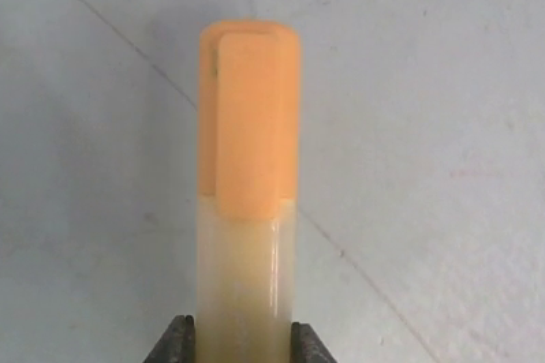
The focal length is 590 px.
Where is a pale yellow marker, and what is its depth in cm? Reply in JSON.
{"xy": [252, 52], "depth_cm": 12.8}
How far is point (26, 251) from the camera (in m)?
0.180
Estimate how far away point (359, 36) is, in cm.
16.4
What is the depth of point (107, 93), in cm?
17.1
